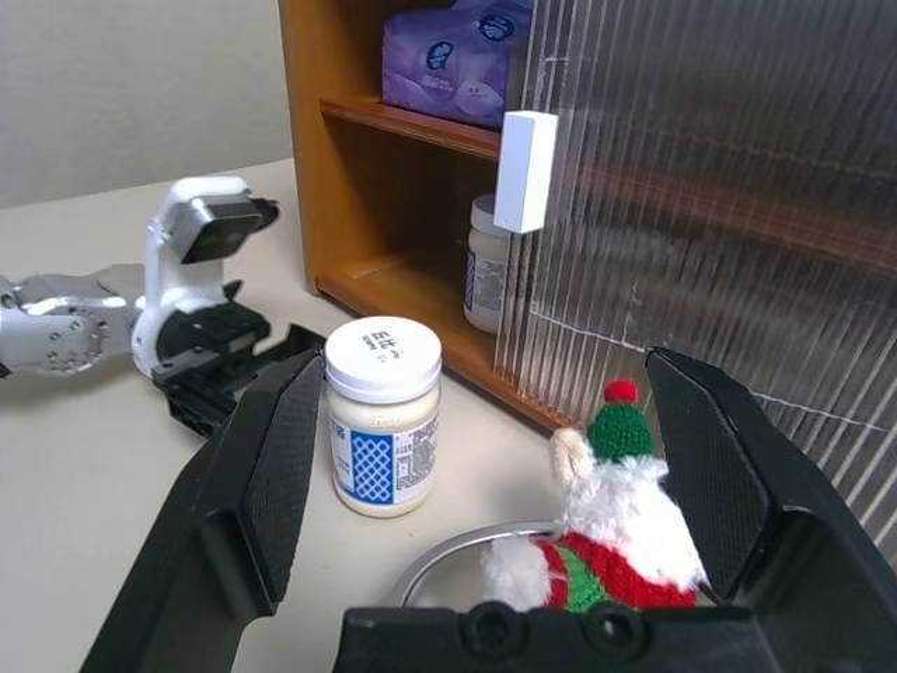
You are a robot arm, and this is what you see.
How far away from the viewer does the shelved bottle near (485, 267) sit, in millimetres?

about 360 millimetres

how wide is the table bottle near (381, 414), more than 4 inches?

no

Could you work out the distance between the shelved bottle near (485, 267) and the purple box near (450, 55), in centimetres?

about 13.0 centimetres

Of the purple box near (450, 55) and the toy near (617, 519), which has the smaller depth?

the toy

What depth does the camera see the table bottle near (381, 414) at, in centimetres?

about 24.5 centimetres

